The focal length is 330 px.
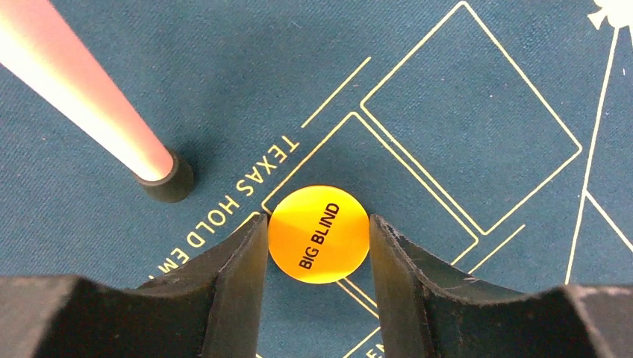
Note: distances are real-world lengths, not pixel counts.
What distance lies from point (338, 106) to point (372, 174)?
0.112ft

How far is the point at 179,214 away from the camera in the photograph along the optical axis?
0.480 ft

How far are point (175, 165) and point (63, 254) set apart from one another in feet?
0.267

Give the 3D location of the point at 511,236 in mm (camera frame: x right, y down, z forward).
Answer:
(93, 26, 158)

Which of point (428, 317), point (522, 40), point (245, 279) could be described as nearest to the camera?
point (428, 317)

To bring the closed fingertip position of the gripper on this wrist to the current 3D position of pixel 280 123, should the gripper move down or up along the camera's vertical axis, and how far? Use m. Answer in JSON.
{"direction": "up", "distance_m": 0.052}

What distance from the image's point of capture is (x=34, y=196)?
0.141m

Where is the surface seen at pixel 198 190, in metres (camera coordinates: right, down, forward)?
(-0.055, 0.003, 0.144)

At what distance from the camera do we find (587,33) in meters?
0.136

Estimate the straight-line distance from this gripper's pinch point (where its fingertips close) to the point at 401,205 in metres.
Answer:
0.042

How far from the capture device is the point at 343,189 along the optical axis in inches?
5.81

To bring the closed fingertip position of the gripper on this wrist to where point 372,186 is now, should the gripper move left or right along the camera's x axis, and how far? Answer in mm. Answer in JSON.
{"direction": "right", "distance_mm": 24}

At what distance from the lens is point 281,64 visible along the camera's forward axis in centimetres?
13.3

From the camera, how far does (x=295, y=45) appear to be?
0.132 m

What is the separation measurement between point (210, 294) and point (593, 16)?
17.9 centimetres

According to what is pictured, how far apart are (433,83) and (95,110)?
122 millimetres

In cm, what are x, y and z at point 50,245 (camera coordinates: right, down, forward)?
(-12.5, 2.9, 14.7)

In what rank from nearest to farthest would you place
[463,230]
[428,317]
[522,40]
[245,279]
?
[428,317], [245,279], [522,40], [463,230]

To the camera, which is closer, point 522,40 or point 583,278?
point 522,40

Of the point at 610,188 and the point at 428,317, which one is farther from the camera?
the point at 610,188

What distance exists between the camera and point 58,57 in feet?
0.197

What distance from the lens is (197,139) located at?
0.456 ft

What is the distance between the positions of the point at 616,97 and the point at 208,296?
184 mm

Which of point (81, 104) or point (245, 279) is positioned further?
point (245, 279)

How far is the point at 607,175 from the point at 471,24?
0.098 m

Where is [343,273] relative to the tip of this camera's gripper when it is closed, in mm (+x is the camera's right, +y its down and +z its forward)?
(12, 16, 4)

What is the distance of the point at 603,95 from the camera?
5.62 inches
